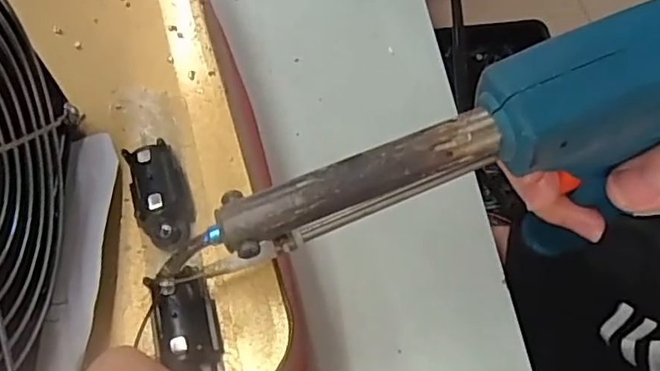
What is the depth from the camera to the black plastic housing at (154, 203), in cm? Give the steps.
Edges: (144, 144), (175, 250)
True span across the view ≈ 3.6 cm
Apparent span = √((175 − 144)² + (250 − 144)²) = 110 px
Focal length ≈ 600 px
Distance = focal length × true span / apparent span = 600 × 3.6 / 110 = 19.6 cm
